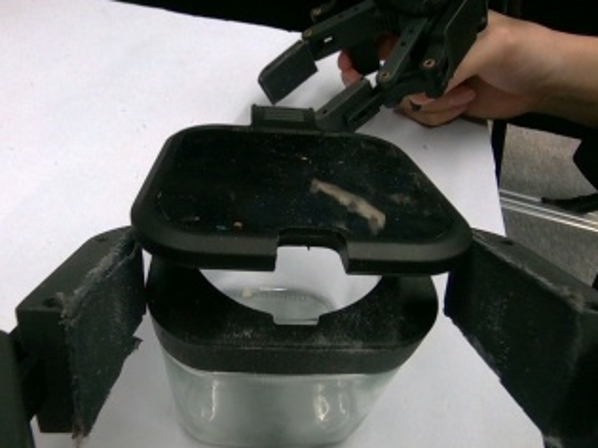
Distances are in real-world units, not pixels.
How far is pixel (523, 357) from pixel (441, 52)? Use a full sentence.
Measured point to point, pixel (523, 357) and pixel (441, 52) are 17.2 centimeters apart.
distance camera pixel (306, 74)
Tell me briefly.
From the lens, pixel (306, 74) is about 28.2 centimeters away.
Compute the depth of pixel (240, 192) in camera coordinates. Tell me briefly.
Looking through the camera, pixel (240, 192) is about 8.6 centimeters away.
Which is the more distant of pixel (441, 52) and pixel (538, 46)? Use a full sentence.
Of pixel (441, 52) and pixel (538, 46), the one sitting further away is pixel (538, 46).
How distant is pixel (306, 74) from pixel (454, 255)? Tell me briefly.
Straight-line distance, pixel (454, 255) to pixel (306, 74): 22.9 centimeters.
